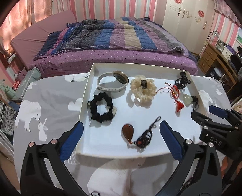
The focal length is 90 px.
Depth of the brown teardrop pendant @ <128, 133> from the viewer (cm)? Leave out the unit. 17.8
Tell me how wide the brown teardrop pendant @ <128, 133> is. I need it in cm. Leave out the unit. 2.4
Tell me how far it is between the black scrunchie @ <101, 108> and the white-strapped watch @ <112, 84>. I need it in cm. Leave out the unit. 7.7
